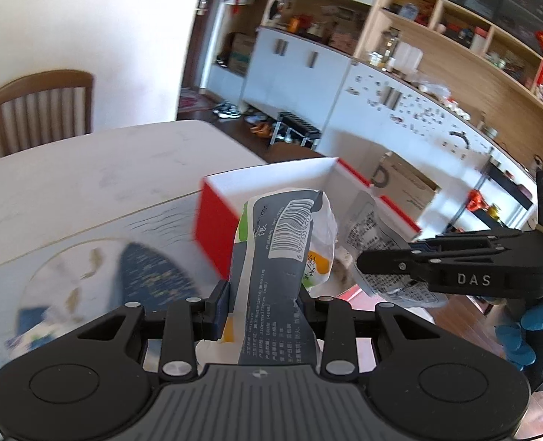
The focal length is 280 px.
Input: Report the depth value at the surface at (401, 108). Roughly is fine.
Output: The depth is 1.5 metres.
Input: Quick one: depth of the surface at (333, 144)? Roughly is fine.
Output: 1.9 metres, roughly.
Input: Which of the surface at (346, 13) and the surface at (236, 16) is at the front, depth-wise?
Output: The surface at (346, 13) is nearer the lens.
